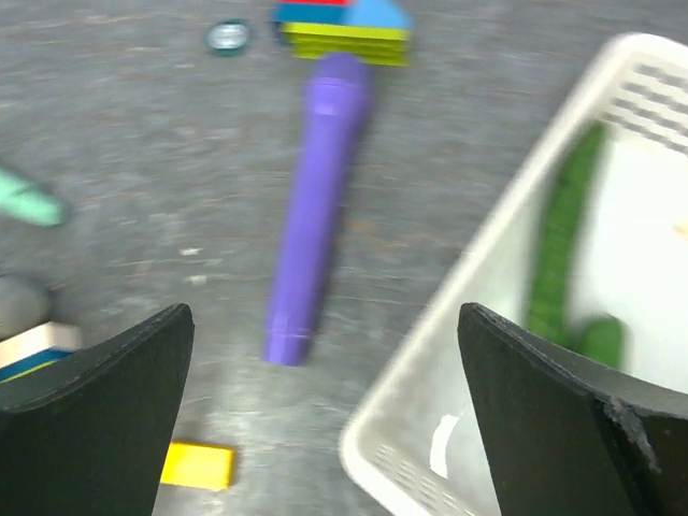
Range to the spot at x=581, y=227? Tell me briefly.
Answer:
The camera is 30.8 centimetres from the spot at x=581, y=227.
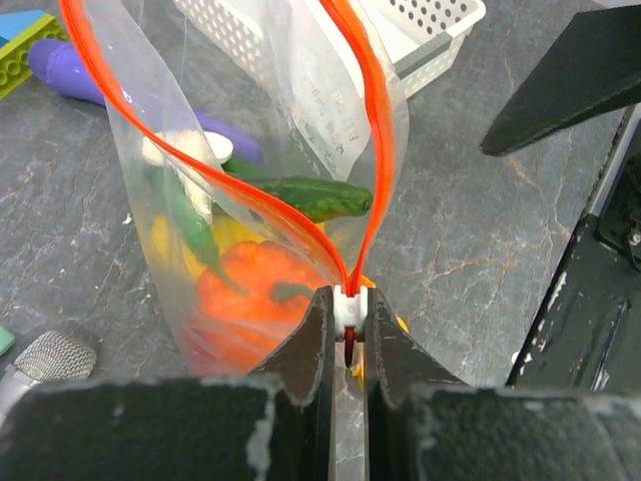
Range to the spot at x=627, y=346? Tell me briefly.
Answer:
The camera is 35.7 centimetres from the spot at x=627, y=346.
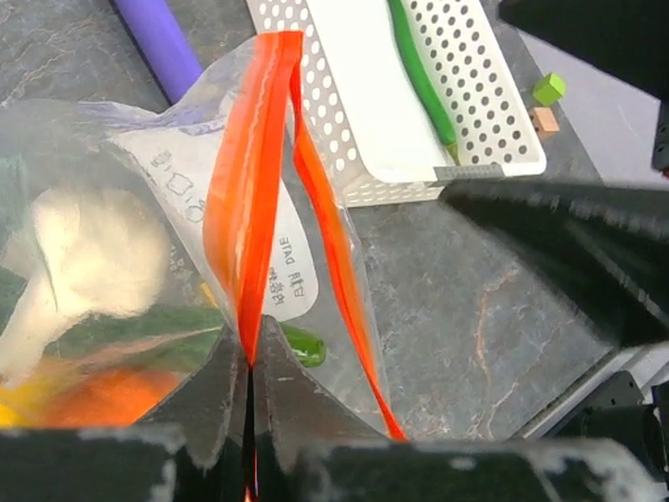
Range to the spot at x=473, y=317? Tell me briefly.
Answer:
The camera is 52.0 centimetres from the spot at x=473, y=317.
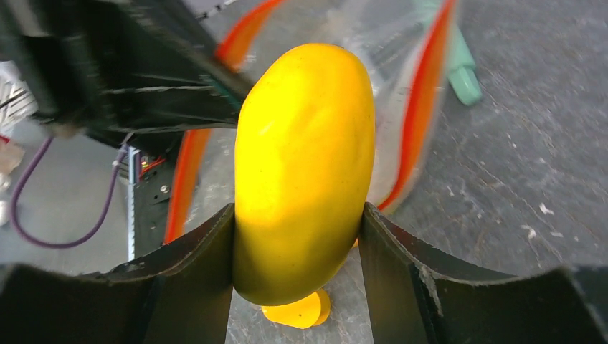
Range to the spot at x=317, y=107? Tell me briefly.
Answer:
The camera is 11.7 centimetres from the spot at x=317, y=107.
